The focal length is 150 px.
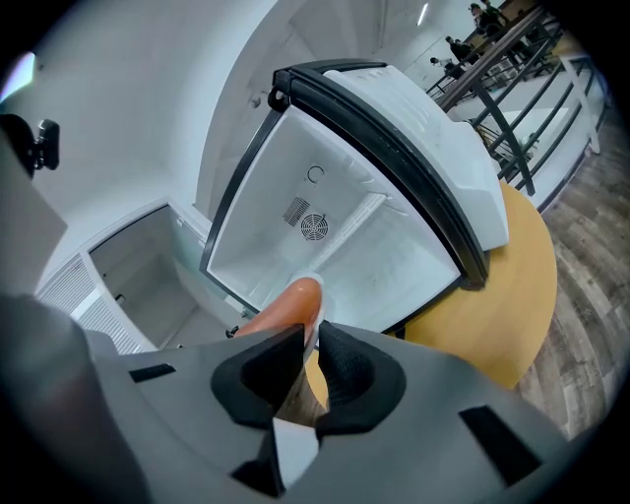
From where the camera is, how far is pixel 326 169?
0.375 meters

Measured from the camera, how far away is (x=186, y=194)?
3.903 feet

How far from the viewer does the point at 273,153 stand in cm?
21.6

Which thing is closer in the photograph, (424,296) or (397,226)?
(424,296)

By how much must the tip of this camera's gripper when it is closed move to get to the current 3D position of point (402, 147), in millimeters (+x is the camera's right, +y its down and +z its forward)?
(108, -170, 28)

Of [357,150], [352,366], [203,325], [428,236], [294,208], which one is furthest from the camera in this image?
[203,325]

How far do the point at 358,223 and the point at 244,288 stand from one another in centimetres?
30.8

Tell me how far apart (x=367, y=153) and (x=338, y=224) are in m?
0.265

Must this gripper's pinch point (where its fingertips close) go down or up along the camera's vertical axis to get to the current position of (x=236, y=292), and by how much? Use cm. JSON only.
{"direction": "down", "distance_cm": 5.3}

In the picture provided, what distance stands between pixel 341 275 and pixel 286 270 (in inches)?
7.38

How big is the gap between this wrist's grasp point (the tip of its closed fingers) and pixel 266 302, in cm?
29.3

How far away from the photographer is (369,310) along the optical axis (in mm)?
375

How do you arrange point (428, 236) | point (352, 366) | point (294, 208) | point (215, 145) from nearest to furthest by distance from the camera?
point (352, 366)
point (428, 236)
point (294, 208)
point (215, 145)

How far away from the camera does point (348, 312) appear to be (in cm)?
44.3

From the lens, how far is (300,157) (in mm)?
328

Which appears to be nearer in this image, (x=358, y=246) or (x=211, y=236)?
(x=211, y=236)

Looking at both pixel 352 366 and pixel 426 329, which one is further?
pixel 426 329

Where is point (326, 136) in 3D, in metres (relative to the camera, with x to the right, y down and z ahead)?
(0.018, -0.158, 0.178)

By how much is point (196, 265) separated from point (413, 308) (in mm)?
2036

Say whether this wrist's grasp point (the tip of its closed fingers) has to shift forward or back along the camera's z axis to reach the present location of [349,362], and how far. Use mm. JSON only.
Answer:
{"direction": "back", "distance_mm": 36}

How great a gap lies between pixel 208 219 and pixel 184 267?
3.267 feet

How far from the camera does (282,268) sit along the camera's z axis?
1.631 ft

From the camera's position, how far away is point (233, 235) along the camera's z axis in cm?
31.2

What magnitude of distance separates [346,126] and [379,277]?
1.320 ft

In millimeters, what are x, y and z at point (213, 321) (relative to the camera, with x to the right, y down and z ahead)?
(-2183, 1561, 2683)

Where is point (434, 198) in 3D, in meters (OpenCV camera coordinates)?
(0.155, -0.066, 0.155)

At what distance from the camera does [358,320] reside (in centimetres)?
38.2
